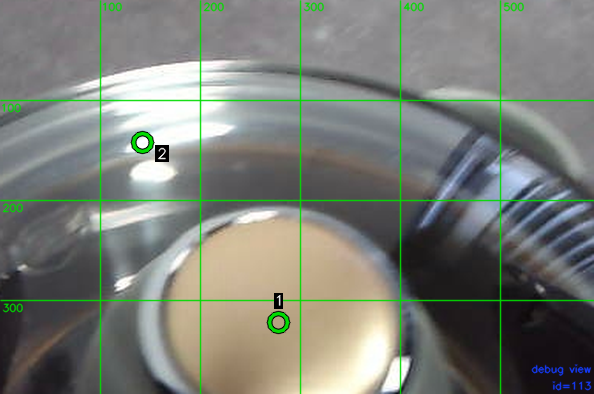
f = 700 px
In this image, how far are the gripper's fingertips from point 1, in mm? 14 millimeters
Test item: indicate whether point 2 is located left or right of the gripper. Left
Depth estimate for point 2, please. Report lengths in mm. 223 millimeters
